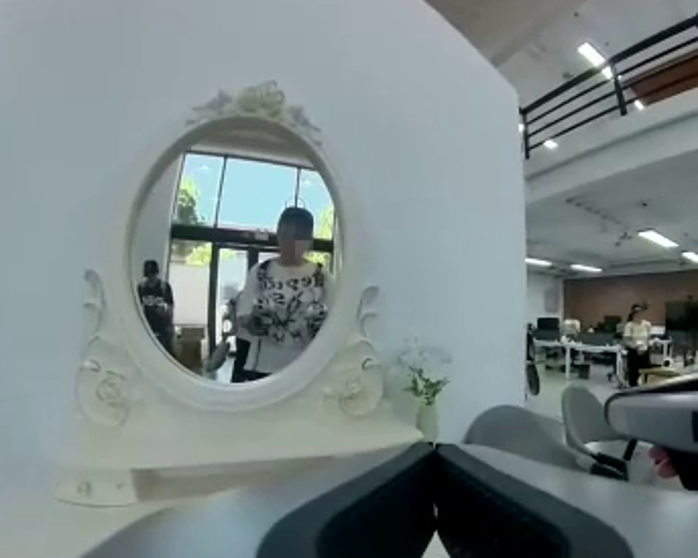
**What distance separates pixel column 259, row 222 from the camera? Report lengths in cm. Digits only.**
66.4

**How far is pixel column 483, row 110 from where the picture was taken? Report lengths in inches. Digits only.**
36.5

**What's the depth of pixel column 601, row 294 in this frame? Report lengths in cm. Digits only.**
366.3

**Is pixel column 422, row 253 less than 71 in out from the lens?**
Yes

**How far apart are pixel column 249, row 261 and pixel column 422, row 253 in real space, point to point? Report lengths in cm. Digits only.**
42.2

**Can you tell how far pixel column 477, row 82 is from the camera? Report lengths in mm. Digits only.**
926

